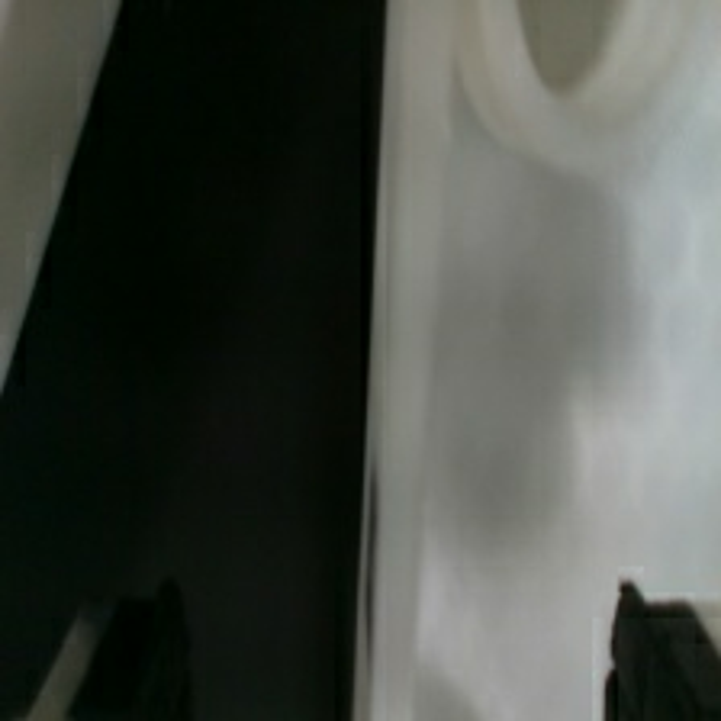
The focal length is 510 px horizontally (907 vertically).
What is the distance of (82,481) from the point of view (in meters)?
0.114

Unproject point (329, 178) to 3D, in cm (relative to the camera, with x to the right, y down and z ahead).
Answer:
(-0.7, -2.0, 10.5)

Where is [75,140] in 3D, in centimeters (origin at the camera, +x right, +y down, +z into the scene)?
(-5.8, -2.4, 10.1)

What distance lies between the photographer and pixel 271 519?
0.384ft

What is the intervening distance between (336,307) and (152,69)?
0.045 meters

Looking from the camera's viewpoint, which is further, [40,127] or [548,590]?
[548,590]

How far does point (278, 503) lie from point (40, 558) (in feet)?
0.180

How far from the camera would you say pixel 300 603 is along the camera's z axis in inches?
4.77

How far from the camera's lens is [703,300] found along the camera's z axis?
11.2 centimetres

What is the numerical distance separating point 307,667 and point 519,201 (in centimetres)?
7.9

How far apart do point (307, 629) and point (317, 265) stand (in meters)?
0.050

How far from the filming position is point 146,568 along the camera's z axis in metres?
0.118

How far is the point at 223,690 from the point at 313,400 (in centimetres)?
4.8

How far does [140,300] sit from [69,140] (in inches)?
0.86

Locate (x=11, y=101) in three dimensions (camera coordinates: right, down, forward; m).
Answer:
(-0.069, -0.028, 0.099)

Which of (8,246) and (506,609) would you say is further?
(506,609)

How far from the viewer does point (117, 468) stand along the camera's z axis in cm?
11.4

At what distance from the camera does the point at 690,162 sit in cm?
10.7

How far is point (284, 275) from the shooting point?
0.108 metres

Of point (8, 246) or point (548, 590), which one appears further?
point (548, 590)

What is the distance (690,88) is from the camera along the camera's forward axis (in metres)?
0.104
